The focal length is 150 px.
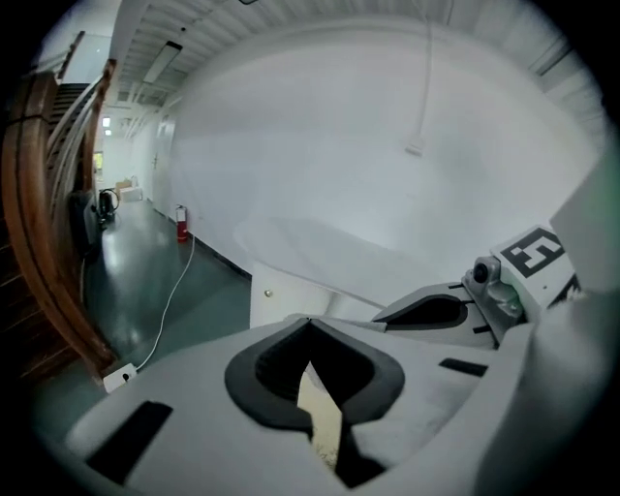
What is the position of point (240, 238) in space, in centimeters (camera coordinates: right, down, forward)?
(-21.6, -2.8, 44.3)

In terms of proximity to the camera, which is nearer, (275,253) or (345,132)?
(275,253)

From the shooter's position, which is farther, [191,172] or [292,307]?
[191,172]

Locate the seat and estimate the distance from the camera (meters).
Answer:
(329,253), 0.515 meters

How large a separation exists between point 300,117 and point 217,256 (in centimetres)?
150.1

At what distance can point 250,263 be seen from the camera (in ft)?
4.14

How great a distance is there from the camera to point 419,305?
116 millimetres

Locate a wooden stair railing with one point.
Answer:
[38, 213]

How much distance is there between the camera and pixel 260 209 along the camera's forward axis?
106.9cm

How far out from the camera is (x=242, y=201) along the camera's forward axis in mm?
1120

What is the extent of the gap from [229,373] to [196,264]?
1.68 metres

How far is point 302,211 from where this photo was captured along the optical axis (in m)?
0.93

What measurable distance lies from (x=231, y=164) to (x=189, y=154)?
0.94 m

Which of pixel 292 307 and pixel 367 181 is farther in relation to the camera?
pixel 367 181

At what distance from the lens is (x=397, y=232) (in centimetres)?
73.0

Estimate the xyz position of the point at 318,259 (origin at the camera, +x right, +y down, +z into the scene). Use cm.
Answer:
(3.1, 3.6, 45.5)

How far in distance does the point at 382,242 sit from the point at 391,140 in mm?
565

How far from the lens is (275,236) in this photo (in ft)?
1.72

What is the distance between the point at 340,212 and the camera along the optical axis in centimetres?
83.3
